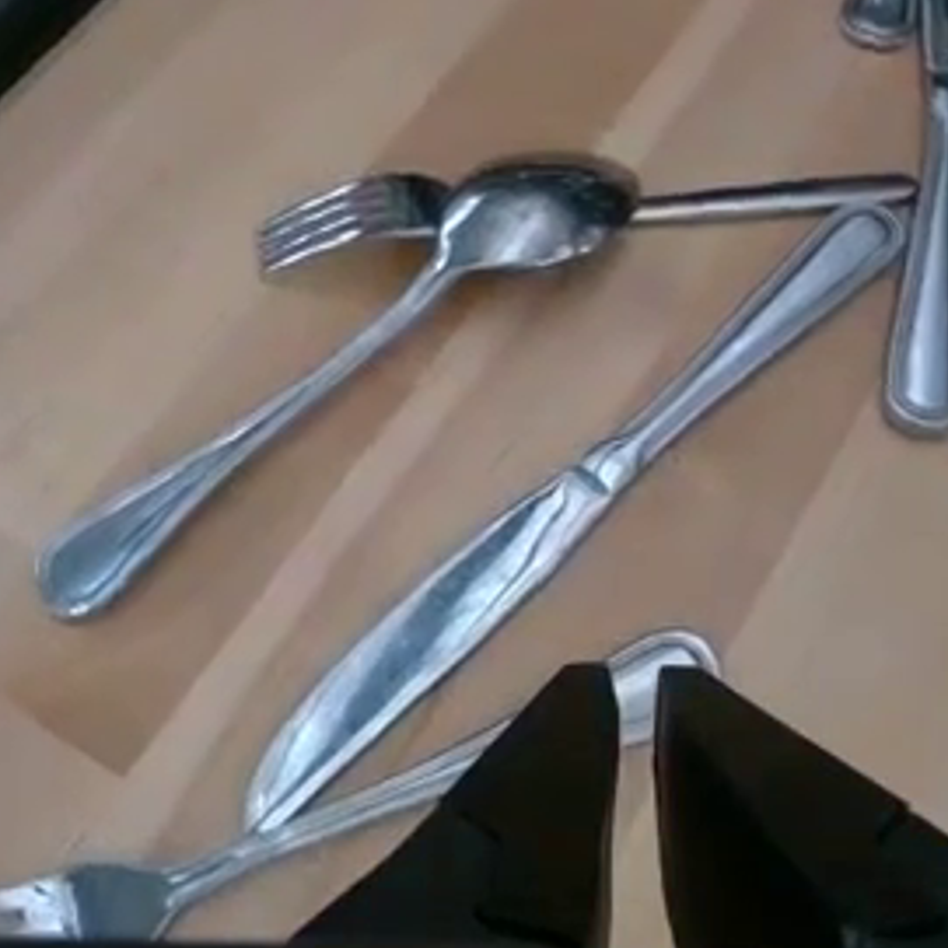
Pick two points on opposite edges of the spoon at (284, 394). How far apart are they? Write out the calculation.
True size ≈ 17.5 cm
Opposite edges: (36, 576), (604, 161)
Apparent size = sqrt((604 - 36)^2 + (576 - 161)^2) = 703 px
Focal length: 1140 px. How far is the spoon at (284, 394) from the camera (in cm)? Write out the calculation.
Distance from the camera = focal length * true size / apparent size = 1140 * 17.5 / 703 = 28.4 cm
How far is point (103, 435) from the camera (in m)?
0.269
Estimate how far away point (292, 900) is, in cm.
22.7
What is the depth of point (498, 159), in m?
0.302
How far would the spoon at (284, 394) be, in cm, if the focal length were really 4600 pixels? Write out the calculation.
Distance from the camera = focal length * true size / apparent size = 4600 * 17.5 / 703 = 114.5 cm
